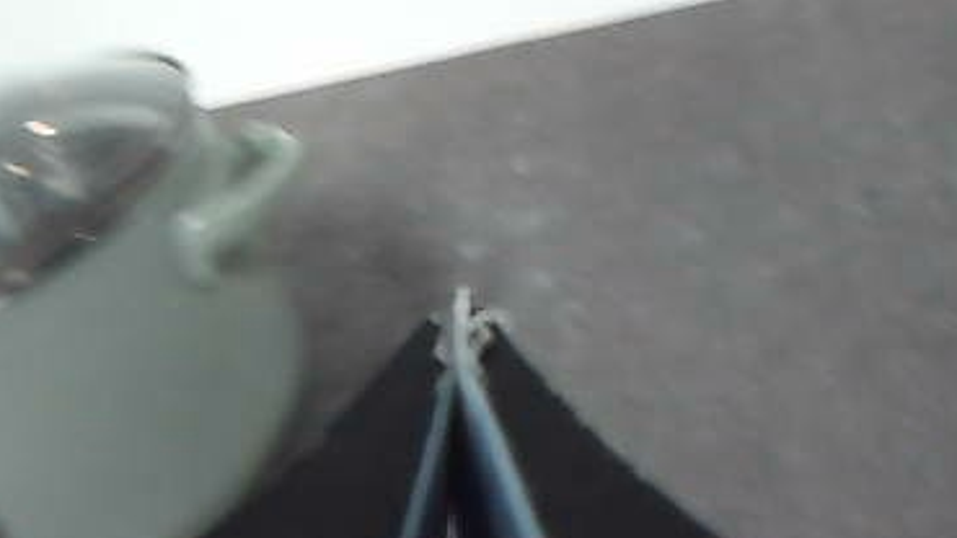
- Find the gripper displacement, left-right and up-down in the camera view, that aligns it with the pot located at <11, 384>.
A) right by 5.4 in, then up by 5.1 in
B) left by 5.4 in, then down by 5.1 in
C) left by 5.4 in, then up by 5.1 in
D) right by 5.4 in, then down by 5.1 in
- B
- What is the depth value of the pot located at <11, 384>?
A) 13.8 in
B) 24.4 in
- A
